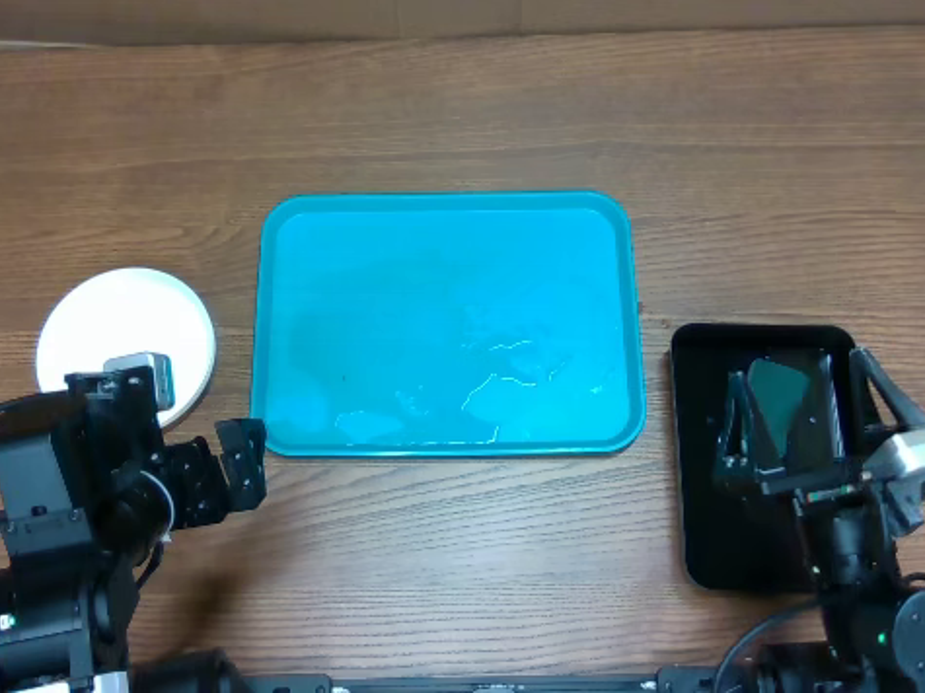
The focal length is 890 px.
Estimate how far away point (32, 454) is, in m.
0.504
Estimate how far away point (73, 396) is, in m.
0.557
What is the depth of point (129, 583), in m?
0.520
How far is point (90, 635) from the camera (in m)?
0.464
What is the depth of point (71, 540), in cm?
51.9
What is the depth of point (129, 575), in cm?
52.2
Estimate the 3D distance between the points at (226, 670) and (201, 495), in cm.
16.9
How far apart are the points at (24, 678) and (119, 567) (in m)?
0.075
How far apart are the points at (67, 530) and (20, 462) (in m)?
0.048
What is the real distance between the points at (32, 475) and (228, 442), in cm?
16.1
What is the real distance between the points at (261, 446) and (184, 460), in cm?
8.3
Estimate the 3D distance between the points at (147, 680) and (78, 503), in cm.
24.5
